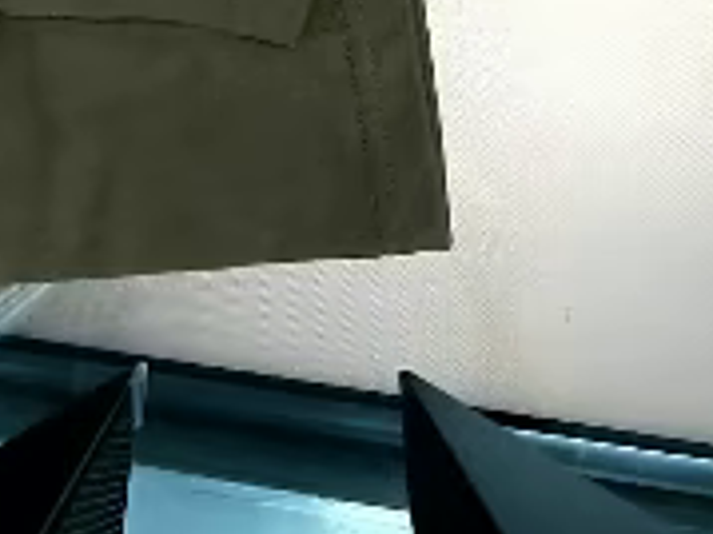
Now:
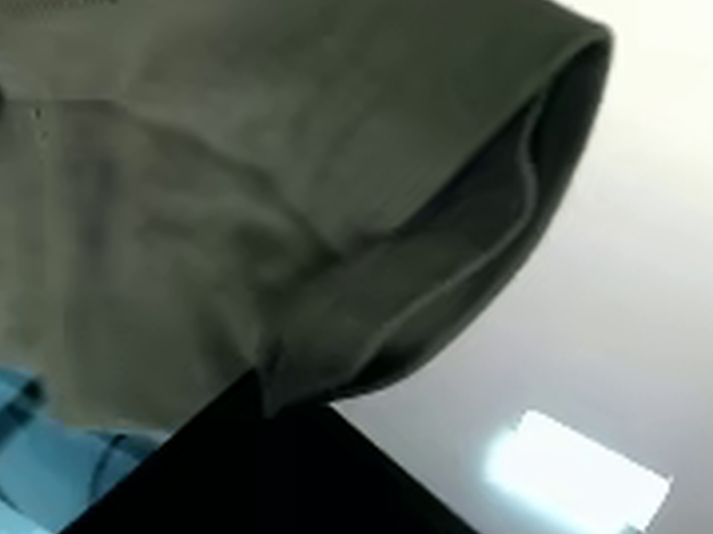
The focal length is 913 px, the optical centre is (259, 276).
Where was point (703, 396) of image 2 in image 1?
[510, 124]
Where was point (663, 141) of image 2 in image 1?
out of view
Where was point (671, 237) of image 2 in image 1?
[466, 17]
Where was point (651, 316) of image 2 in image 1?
[467, 78]
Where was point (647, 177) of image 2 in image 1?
out of view
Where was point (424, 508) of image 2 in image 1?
on the gripper
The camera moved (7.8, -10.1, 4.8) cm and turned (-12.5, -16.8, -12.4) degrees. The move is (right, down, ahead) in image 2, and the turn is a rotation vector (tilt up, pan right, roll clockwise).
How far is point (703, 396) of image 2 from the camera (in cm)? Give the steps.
Same point in image 1: (510, 124)
Lens distortion: small
With the camera's turn undone = (510, 124) rotated by (12.5, 16.8, 12.4) degrees = (919, -27)
Shift in y = -27 - 396 = -423 px
Pixels from centre = -27 - 276 = -303 px
Depth = (focal length * move down - pixels from centre * move ahead) / shift = (913 * (-10.1) - (-303) * 4.8) / (-423) = (-9221.3 - (-1454.4)) / (-423) = -7766.9 / (-423) = 18.4 cm
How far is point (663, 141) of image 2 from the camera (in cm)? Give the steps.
Same point in image 1: out of view, so can't triangulate
Depth ~ 16.3 cm
